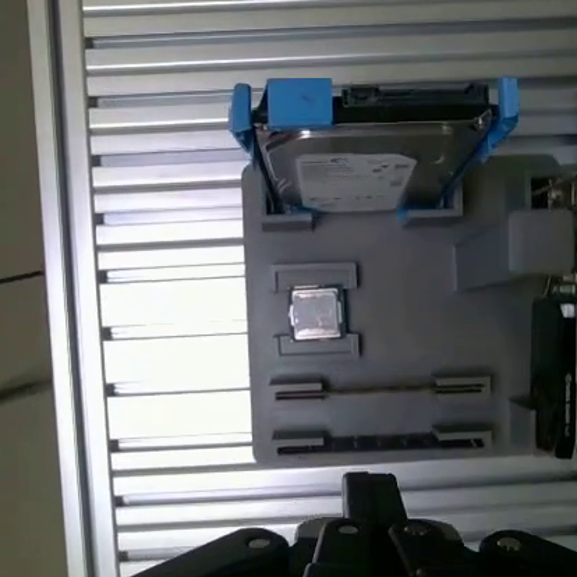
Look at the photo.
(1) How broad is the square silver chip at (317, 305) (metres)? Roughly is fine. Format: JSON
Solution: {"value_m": 0.03}
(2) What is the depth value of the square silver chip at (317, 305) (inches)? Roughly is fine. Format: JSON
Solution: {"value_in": 14}
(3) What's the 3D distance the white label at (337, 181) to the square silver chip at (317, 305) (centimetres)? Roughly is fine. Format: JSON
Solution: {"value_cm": 9}
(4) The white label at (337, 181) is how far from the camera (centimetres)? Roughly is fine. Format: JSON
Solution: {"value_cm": 29}
